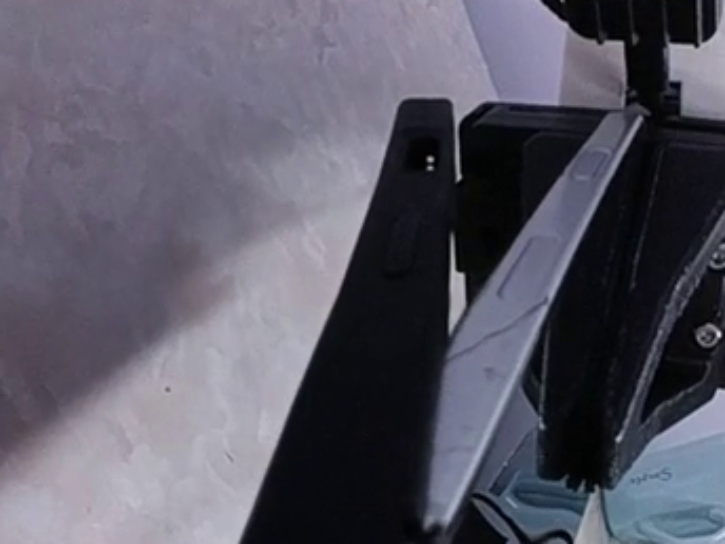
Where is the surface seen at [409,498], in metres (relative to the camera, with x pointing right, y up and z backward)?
(0.004, -0.020, -0.063)

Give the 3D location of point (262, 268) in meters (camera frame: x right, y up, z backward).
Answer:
(-0.032, 0.001, -0.237)

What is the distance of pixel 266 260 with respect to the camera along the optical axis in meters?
0.240

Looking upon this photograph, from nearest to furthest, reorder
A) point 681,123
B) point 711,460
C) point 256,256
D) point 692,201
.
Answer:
point 692,201 < point 681,123 < point 256,256 < point 711,460

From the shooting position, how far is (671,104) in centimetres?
17.6

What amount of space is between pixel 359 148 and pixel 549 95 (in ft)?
1.226

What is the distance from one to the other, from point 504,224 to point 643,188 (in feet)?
0.109

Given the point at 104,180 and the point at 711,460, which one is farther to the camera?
the point at 711,460

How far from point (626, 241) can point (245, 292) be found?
12.3cm

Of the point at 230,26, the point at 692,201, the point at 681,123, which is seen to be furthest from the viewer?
the point at 230,26

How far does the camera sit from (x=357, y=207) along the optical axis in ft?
1.019

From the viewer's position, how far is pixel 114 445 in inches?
6.39

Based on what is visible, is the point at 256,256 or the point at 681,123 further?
the point at 256,256

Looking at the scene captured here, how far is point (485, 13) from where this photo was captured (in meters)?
0.653

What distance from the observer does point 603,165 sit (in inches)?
4.56

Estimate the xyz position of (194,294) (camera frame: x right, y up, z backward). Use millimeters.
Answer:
(-47, -6, -204)

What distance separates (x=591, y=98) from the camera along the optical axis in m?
0.186

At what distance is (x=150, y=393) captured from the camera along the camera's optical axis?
0.584 ft

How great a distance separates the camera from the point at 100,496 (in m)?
0.153

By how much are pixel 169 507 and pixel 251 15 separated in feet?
0.610

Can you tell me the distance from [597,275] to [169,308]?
112mm

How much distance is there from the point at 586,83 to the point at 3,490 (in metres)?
0.167
